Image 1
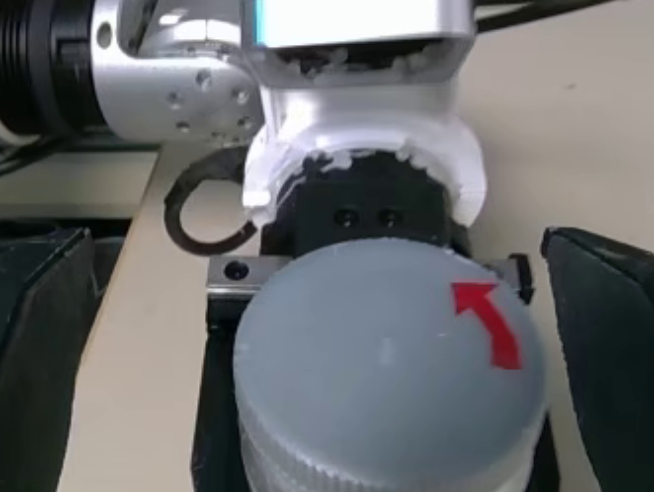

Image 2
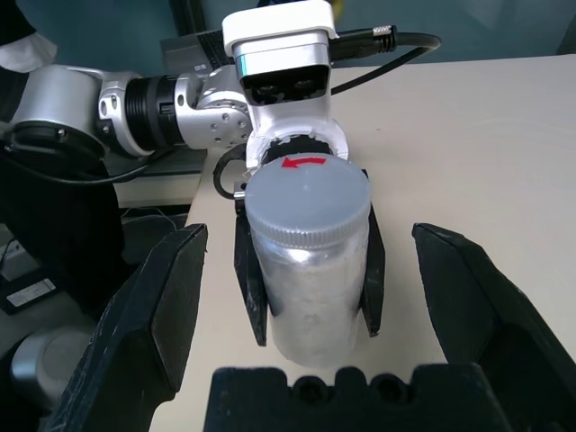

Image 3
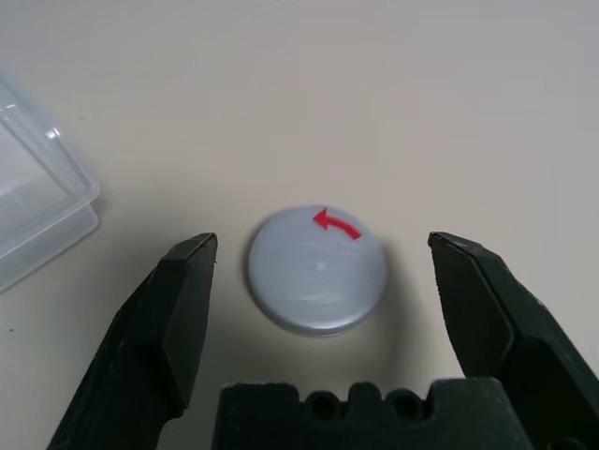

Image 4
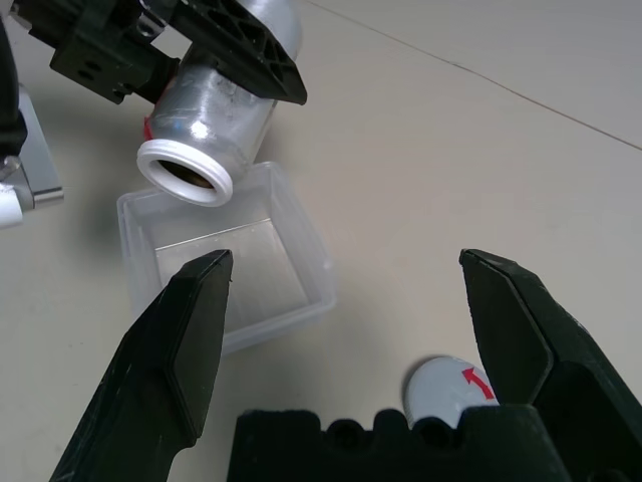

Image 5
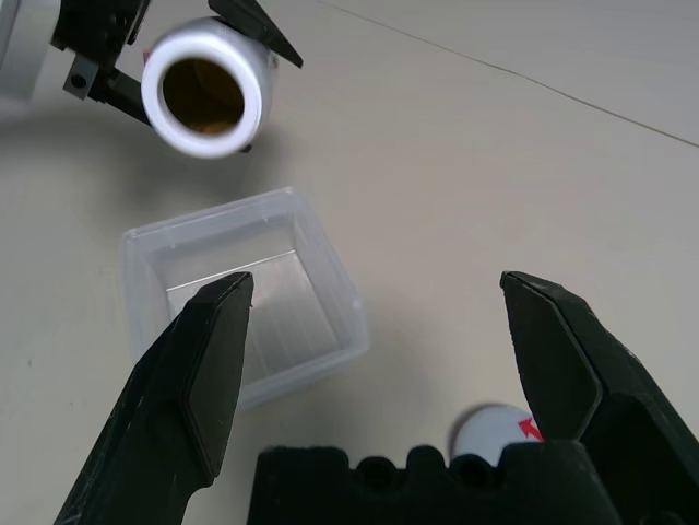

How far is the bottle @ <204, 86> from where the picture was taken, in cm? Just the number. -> 19.7
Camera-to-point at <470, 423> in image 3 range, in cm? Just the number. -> 5.5
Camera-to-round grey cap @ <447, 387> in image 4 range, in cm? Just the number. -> 20.3
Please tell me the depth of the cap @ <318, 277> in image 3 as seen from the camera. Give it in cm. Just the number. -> 13.5
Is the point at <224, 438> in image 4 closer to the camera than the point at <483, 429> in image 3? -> No.
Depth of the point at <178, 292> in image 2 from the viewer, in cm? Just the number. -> 9.9
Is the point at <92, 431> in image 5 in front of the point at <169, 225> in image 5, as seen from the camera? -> Yes.
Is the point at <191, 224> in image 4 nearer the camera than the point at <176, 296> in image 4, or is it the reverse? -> point at <176, 296> in image 4
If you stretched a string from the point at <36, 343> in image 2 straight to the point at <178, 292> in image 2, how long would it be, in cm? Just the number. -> 39.1
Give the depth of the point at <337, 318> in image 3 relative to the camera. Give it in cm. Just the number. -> 13.0
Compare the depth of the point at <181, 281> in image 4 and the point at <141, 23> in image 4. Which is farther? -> point at <141, 23> in image 4
